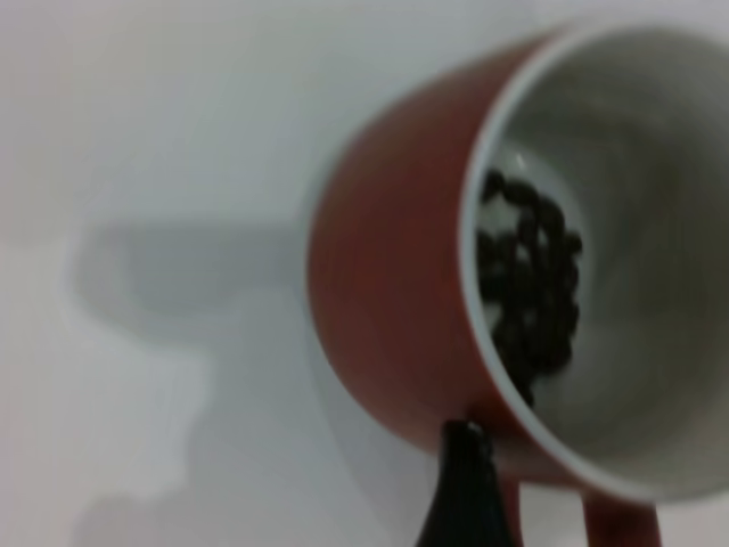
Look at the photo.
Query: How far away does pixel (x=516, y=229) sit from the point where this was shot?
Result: Depth: 7.9 inches.
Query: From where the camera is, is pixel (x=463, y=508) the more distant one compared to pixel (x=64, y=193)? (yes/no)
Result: No.
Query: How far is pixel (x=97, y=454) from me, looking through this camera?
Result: Maybe 6.7 inches.
